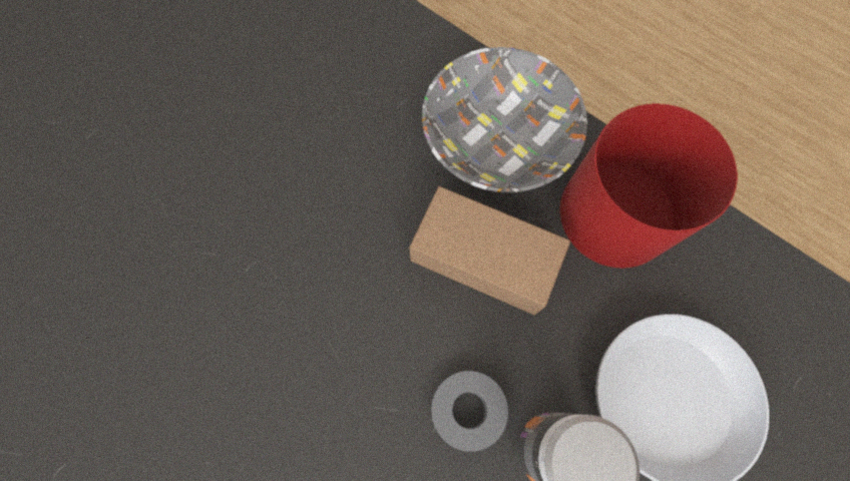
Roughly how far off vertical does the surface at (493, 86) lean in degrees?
48 degrees
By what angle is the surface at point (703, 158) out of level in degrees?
90 degrees
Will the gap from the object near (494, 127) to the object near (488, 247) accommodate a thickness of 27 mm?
nope
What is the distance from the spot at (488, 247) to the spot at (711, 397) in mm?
251 mm
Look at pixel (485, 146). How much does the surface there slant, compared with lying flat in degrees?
0 degrees
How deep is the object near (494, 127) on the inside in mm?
38 mm
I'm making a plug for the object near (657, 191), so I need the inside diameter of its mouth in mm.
117 mm
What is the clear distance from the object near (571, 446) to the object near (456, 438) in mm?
16 mm
